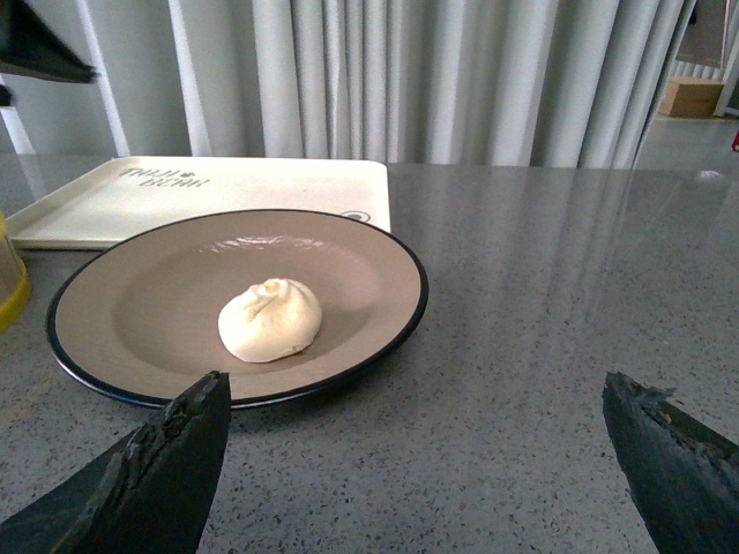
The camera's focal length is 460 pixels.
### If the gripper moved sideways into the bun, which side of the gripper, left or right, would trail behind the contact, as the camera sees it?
right

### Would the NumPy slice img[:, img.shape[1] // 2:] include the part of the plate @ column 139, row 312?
no

